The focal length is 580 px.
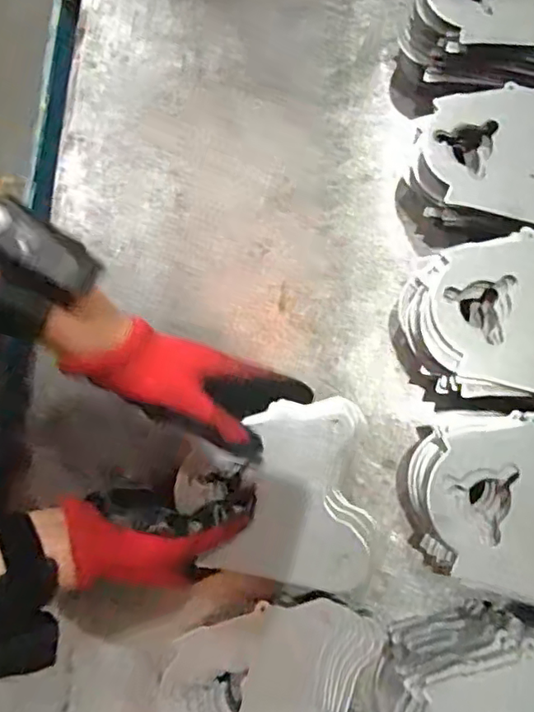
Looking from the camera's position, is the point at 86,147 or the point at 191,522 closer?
the point at 191,522

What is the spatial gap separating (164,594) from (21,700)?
0.419 feet

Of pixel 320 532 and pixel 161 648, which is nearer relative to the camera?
pixel 320 532

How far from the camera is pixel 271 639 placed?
465 millimetres

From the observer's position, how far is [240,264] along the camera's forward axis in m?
0.56

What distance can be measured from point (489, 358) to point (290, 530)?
198mm

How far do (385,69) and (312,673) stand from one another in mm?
540

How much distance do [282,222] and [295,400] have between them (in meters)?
0.18

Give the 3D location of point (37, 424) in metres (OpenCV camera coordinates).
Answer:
(-0.190, 0.052, 0.553)

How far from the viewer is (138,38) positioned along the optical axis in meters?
0.61

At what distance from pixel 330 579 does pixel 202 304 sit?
26.3 cm

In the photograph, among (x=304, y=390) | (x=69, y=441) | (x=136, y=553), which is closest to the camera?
(x=136, y=553)

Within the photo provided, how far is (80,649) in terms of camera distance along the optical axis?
53.5 centimetres

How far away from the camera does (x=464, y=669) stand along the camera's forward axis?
0.38 metres

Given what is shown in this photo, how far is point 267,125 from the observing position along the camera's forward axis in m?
0.57

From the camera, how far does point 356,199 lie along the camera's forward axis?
1.779 ft

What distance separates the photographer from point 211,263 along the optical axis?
0.56 meters

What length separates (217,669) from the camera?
1.542 feet

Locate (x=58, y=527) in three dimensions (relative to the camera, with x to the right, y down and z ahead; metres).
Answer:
(-0.128, 0.106, 0.422)

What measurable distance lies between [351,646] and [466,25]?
1.669 ft

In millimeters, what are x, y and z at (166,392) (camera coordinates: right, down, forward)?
(-61, 20, 405)

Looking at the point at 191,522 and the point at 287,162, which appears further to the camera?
the point at 287,162

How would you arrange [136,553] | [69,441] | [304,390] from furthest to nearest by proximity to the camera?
[69,441] > [304,390] > [136,553]
